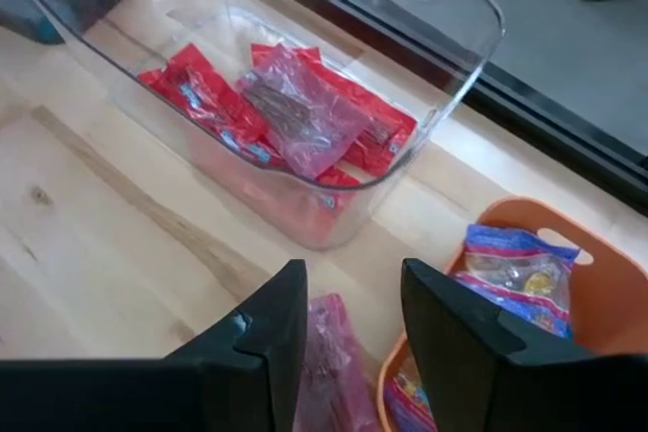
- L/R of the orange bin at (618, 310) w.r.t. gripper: right
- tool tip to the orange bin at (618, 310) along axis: 9.2 cm
